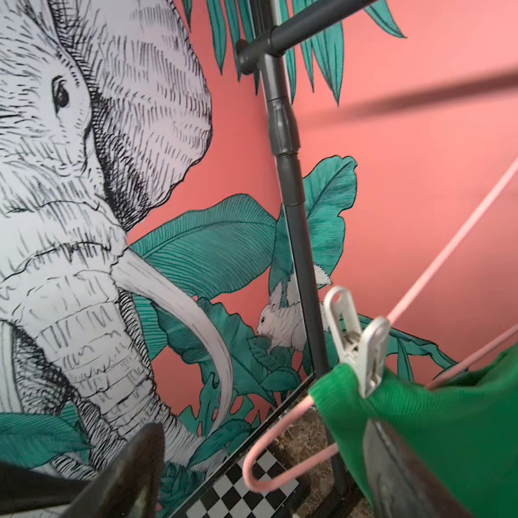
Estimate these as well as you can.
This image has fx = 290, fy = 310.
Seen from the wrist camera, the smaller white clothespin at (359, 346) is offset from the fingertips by 4 centimetres to the right.
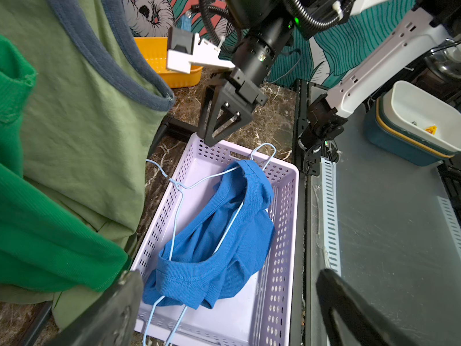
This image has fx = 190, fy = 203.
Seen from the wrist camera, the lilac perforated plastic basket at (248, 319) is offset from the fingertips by 4 centimetres to the right.
